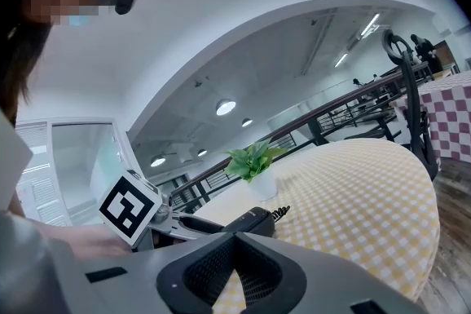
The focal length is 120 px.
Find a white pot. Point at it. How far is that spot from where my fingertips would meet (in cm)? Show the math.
Where the fingertips would meet: at (227, 230), depth: about 10.7 cm
White pot: at (263, 187), depth: about 38.1 cm
Forward = object depth - fingertip depth = 38.1 - 10.7 = 27.4 cm
Right of the fingertips: about 9.8 cm
Down from the fingertips: about -0.7 cm
Distance = sqrt(forward^2 + right^2 + down^2) = sqrt(27.4^2 + 9.8^2 + (-0.7)^2) = 29.1 cm
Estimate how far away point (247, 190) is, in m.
0.643
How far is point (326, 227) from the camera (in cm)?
16.7
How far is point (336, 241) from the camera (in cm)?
13.4
